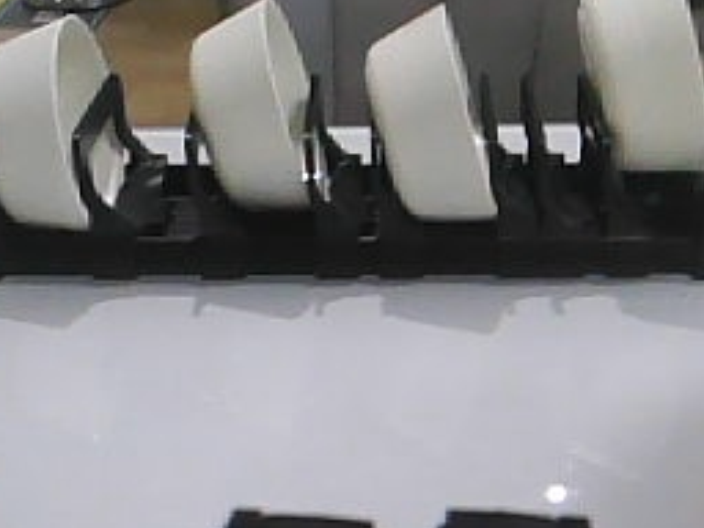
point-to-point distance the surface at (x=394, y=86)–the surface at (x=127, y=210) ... 16.4 cm
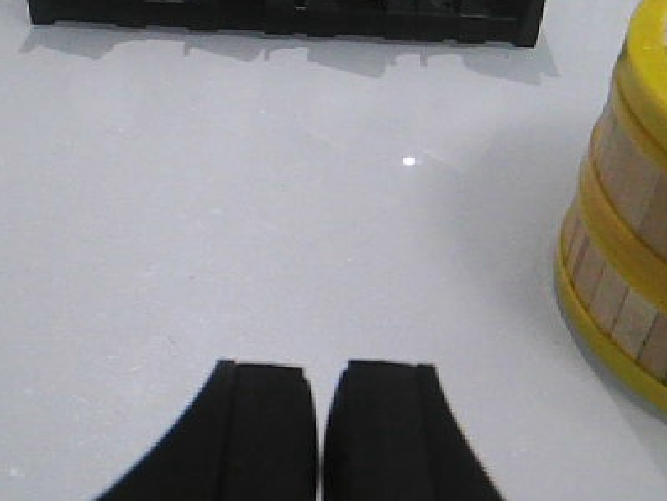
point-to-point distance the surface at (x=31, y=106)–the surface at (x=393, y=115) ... 25.0 cm
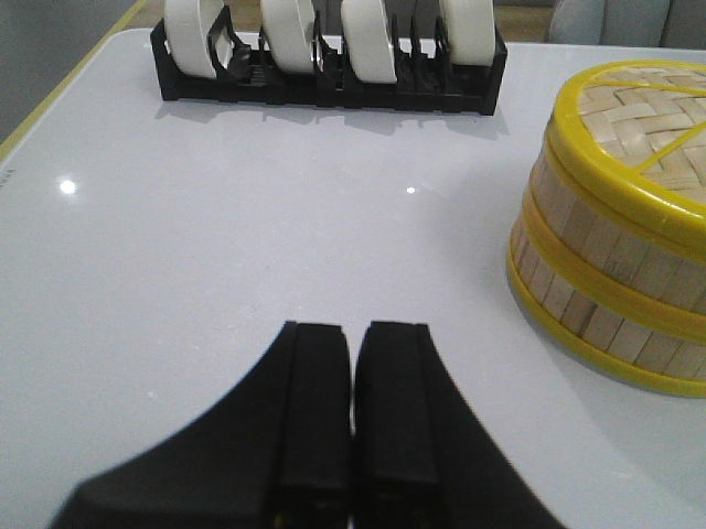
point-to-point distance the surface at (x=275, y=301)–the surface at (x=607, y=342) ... 24.0 cm
